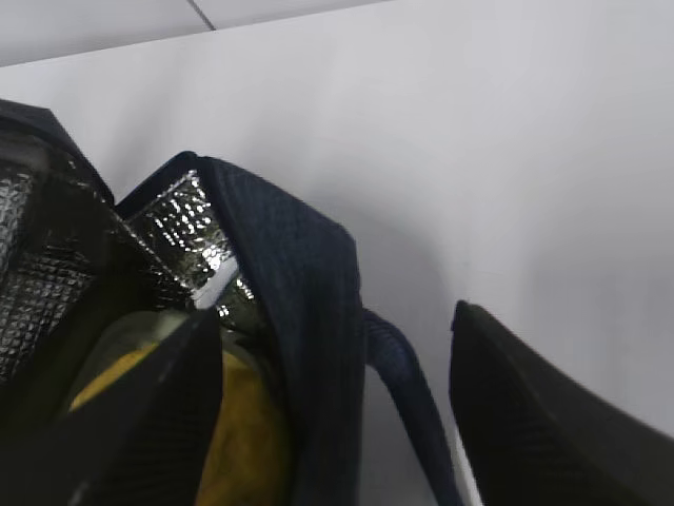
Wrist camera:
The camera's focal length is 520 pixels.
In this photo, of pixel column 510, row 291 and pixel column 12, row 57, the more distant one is pixel column 12, row 57.
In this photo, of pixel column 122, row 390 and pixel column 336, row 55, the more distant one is pixel column 336, row 55.
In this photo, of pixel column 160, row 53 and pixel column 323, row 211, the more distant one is pixel column 160, row 53.
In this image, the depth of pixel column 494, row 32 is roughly thirty-two centimetres.
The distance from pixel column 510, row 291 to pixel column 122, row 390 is twenty centimetres.
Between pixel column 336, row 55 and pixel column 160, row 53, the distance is nineteen centimetres.
